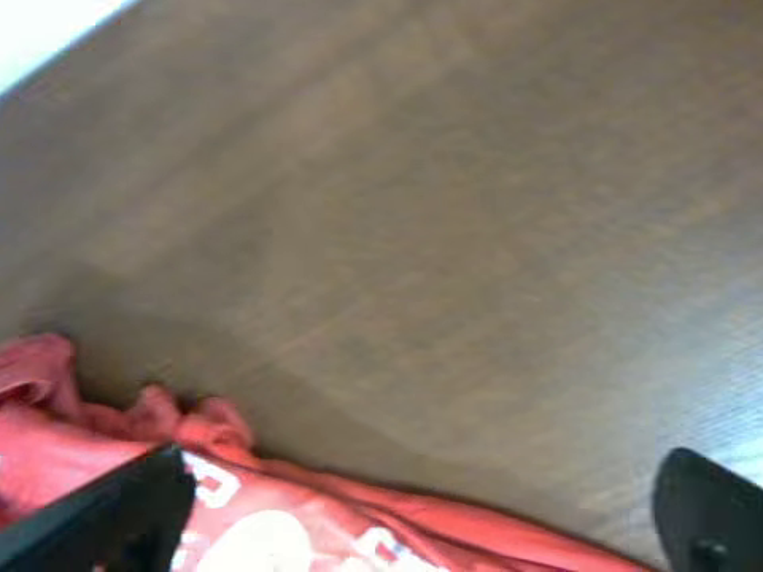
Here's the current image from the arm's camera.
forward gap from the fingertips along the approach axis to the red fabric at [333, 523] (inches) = 5.0
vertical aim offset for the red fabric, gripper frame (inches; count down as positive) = 6.3
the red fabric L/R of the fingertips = left
